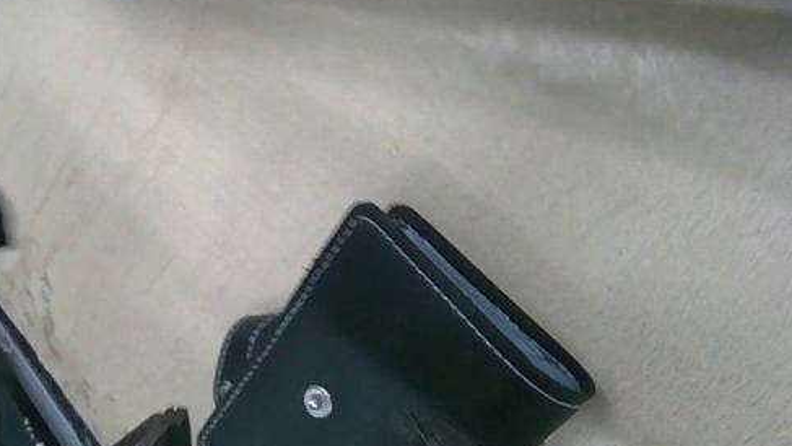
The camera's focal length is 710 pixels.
how far ahead along the gripper direction is the card holder at 397,336
Give it in m. Tell me briefly.
About 0.029 meters.

How far to the side of the end effector does the card holder at 397,336 lie in m? Tell me briefly.
That's 0.026 meters to the right.

